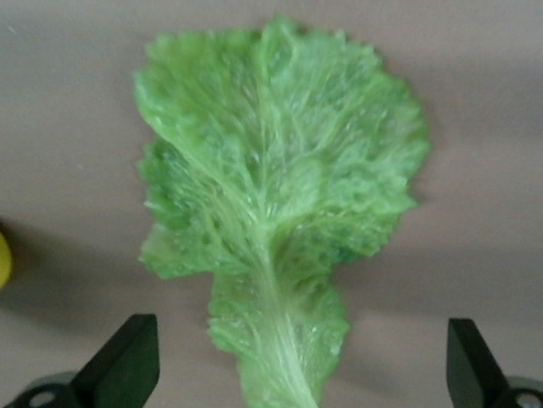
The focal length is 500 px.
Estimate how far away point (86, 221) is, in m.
0.221
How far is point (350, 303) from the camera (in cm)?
22.9
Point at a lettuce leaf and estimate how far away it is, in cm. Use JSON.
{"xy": [275, 200], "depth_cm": 19.3}
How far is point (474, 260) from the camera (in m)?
0.222
